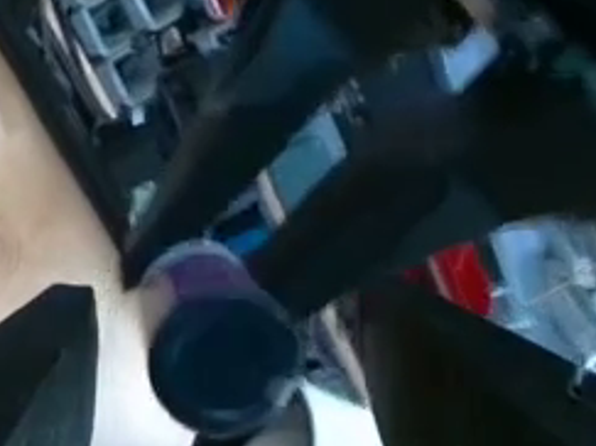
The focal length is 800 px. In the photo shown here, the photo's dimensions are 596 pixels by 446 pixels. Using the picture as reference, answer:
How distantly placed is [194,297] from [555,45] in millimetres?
76

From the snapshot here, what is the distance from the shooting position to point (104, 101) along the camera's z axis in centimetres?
62.2

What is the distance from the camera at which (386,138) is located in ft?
0.480

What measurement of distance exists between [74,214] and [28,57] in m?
0.112

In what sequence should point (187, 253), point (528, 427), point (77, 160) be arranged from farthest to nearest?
point (77, 160)
point (187, 253)
point (528, 427)

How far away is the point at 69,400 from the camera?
0.083m

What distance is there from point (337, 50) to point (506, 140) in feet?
0.093

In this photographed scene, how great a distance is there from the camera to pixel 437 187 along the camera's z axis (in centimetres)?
12.8

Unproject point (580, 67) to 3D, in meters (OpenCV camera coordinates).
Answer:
(0.044, -0.025, 0.135)

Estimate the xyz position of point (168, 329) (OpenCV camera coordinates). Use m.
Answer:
(-0.016, 0.013, 0.095)

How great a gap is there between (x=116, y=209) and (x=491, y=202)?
0.478 metres

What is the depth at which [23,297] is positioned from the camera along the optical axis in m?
0.412

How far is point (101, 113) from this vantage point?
1.958 ft

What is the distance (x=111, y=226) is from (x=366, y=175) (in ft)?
1.534

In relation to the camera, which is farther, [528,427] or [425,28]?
[425,28]

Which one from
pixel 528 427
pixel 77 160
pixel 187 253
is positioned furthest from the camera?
pixel 77 160

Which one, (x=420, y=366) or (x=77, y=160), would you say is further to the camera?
(x=77, y=160)

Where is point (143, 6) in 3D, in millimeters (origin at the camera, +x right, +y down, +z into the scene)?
(-404, -563, 1990)

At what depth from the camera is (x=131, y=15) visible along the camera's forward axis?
197.9 centimetres

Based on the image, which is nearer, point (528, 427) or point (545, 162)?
point (528, 427)

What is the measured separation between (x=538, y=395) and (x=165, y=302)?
4.5 centimetres

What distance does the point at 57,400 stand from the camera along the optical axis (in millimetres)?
78

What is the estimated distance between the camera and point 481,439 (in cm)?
8.0
